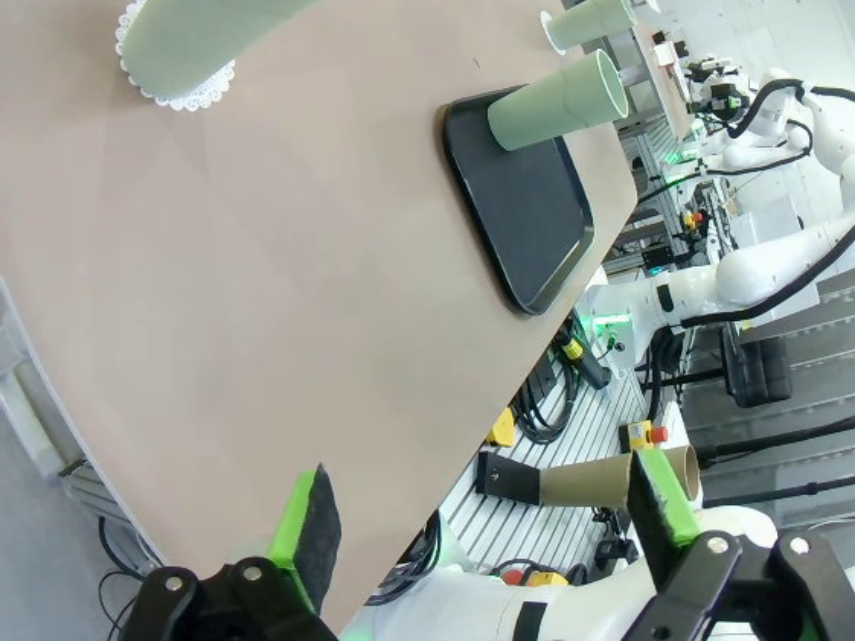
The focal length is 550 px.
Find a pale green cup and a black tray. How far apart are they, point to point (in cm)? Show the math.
Pale green cup: at (581, 96), depth ≈ 58.2 cm
Black tray: at (526, 198), depth ≈ 70.8 cm
Gap in the image plane ≈ 11.1 cm
Depth gap = 70.8 − 58.2 = 12.6 cm
Total distance = √(gap in the image plane² + depth gap²) = √(11.1² + 12.6²) = 16.8 cm
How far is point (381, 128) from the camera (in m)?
0.49
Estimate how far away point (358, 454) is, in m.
0.38
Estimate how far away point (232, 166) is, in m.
0.34
